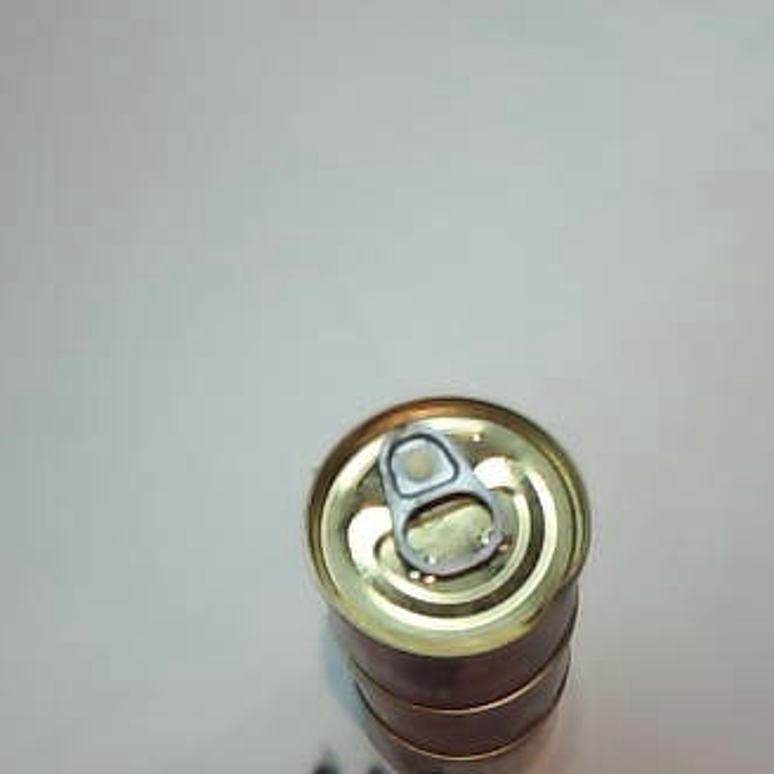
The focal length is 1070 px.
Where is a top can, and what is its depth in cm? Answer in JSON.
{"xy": [449, 508], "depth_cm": 20.0}
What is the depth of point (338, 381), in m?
0.34
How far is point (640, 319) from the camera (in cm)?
35.6
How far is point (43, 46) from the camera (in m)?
0.43
